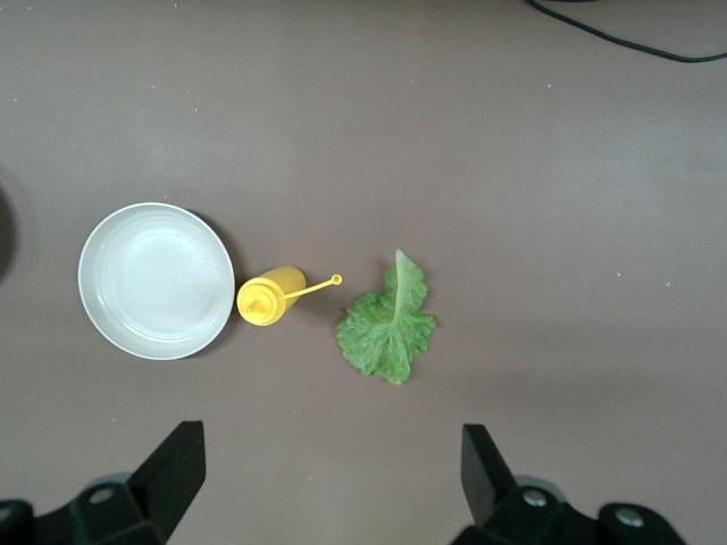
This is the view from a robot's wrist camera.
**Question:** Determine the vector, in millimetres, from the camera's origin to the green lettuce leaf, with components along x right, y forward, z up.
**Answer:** (23, 544, -71)

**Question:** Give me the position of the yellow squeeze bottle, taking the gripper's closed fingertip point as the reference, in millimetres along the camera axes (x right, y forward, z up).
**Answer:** (-83, 250, 40)

